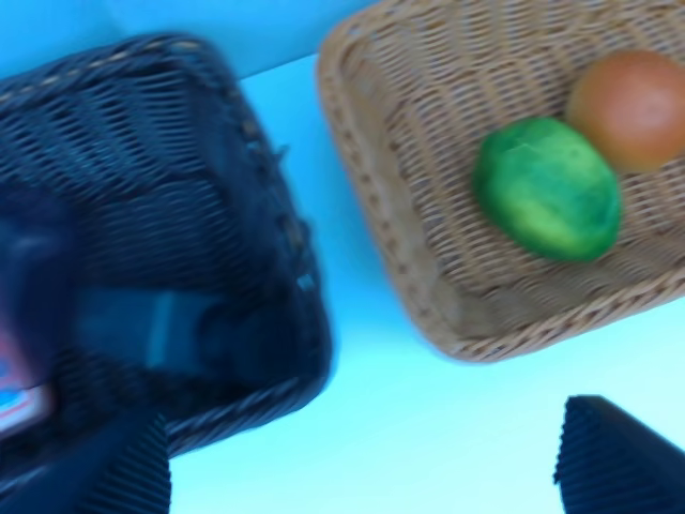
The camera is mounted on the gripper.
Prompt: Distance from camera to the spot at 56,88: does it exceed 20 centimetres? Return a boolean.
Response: True

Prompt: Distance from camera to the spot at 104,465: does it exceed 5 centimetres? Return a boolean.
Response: True

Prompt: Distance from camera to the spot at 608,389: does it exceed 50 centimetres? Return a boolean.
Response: False

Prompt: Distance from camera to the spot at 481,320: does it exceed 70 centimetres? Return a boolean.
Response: False

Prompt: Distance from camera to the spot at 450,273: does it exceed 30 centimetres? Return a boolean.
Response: True

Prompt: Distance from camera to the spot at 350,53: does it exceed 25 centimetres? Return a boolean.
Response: True

